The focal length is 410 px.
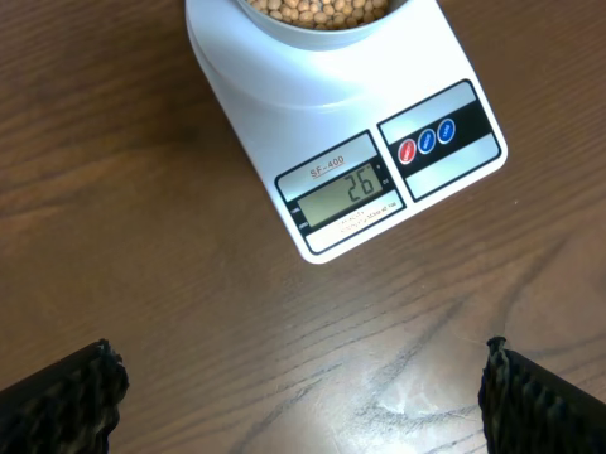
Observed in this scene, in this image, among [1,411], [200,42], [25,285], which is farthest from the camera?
[25,285]

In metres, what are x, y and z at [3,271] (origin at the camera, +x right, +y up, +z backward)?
(-0.194, -0.029, -0.265)

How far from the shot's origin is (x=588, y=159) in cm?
28.2

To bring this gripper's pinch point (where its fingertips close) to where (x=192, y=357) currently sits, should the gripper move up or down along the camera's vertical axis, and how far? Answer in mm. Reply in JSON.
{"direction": "down", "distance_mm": 52}

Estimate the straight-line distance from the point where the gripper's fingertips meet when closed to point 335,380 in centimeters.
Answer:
19.0

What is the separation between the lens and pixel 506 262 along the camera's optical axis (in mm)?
278

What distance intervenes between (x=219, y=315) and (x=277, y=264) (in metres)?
0.051

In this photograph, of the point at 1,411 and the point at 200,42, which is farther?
the point at 200,42

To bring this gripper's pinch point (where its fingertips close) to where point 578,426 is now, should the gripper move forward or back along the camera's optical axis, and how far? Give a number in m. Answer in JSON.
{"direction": "back", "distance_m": 0.025}

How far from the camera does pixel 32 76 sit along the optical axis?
0.270m

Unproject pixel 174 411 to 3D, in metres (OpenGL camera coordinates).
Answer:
(-0.084, -0.121, -0.267)

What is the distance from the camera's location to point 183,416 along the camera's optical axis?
26.7cm

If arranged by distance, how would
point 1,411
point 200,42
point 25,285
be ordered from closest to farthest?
point 1,411 < point 200,42 < point 25,285

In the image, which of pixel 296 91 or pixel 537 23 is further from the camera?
pixel 537 23

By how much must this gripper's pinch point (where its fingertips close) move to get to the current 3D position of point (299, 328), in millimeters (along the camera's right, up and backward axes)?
(-2, -33, -176)

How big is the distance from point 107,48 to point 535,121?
0.295 m

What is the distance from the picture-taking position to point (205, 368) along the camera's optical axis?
0.881 feet

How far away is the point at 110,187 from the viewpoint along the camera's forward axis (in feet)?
0.884

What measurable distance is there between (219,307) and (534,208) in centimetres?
22.5

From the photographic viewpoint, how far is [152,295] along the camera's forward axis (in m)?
0.269

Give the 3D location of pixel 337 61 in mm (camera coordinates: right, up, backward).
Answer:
(21, 98, -242)

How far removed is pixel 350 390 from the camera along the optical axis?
271mm

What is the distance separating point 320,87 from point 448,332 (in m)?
0.180

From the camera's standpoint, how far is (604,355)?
0.279 meters

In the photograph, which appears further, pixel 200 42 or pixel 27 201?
pixel 27 201

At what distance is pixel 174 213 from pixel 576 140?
0.920ft

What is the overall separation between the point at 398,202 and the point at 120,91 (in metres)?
0.196
